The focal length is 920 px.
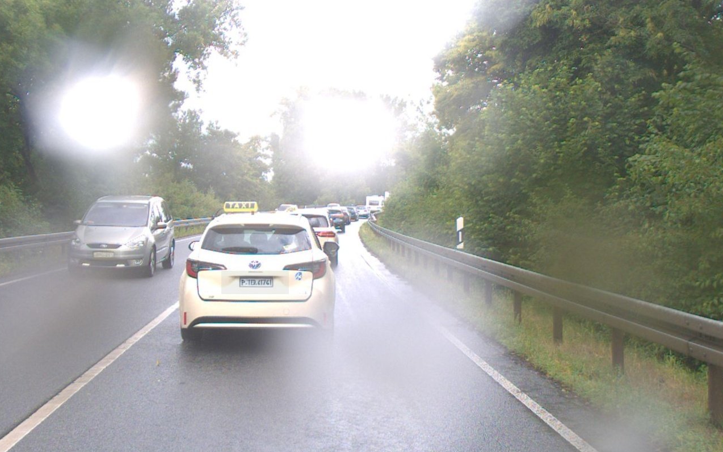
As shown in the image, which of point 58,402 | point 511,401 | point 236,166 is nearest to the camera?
point 58,402

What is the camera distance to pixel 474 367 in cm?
913

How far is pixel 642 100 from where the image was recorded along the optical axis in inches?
698

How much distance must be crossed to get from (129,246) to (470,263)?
7.87 meters

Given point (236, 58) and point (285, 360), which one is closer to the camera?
point (285, 360)

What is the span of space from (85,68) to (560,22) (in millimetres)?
20417

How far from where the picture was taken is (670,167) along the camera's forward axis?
12.1 meters

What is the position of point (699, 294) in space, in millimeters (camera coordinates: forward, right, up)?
(11031, 3953, -759)

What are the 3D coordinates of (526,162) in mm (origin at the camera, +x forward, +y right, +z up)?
(18527, 3293, 1204)

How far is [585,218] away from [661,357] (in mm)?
4471

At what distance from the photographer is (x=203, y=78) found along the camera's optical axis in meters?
67.1

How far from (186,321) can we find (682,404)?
4923mm

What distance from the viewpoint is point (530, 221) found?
15.4m

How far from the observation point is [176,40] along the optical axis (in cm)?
6788

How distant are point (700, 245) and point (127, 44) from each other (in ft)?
88.7

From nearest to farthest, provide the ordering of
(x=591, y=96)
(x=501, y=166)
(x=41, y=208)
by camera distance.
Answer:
1. (x=591, y=96)
2. (x=501, y=166)
3. (x=41, y=208)

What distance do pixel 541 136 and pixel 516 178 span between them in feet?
3.09

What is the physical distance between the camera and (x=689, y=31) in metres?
18.6

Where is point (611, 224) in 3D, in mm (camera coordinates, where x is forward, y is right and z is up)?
(17140, 4568, 37)

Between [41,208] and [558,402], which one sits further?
[41,208]

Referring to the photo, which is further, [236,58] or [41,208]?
[236,58]

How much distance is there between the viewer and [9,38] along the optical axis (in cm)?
3053

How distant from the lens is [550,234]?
15213mm
